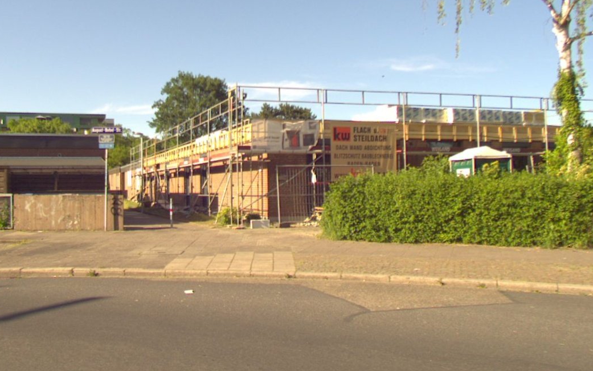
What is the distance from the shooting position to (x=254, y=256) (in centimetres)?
1119

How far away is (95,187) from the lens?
20247mm

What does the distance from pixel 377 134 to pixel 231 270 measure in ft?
37.5

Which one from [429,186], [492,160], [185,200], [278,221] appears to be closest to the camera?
[429,186]

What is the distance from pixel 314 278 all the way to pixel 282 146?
31.8 ft

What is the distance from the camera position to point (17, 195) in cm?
1712

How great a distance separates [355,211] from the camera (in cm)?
1441

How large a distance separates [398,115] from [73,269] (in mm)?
15504

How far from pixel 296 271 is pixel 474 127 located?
15.2 metres

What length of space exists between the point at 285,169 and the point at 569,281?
11941 mm

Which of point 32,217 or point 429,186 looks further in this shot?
point 32,217

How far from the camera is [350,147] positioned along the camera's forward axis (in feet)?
65.0

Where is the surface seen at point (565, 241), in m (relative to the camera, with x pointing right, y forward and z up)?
(5.51, 13.08, -1.14)

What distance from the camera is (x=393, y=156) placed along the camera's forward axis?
20.5 m

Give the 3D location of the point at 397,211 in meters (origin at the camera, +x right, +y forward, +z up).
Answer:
(2.31, 14.06, -0.60)

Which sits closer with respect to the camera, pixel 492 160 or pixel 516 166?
pixel 516 166

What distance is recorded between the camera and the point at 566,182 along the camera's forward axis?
522 inches

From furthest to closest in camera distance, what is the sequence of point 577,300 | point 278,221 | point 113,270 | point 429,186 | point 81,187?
point 81,187
point 278,221
point 429,186
point 113,270
point 577,300

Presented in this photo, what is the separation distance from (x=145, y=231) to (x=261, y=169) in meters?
5.00

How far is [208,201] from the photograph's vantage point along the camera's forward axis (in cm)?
2627

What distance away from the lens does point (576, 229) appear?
42.6 ft

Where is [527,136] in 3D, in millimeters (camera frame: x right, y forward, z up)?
(8854, 24187, 1865)

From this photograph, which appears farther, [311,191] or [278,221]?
[311,191]
